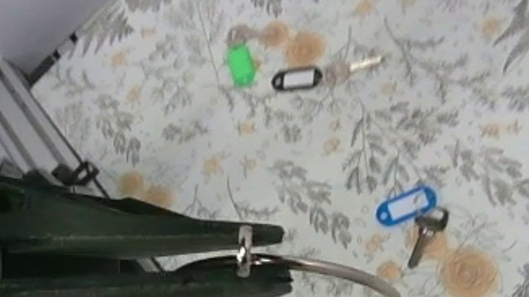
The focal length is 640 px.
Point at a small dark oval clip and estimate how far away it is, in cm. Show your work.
Location: (291, 80)
Edge pixels: (271, 82), (321, 76)
Apparent size = sqrt((321 - 271)^2 + (82 - 76)^2) = 50 px
Physical size ≈ 4.7 cm
Distance from the camera = focal length * physical size / apparent size = 640 * 4.7 / 50 = 60.2 cm
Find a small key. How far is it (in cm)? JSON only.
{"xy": [432, 223], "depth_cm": 48.7}
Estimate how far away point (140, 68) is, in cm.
67.5
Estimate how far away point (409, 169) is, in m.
0.51
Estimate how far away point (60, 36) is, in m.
0.80
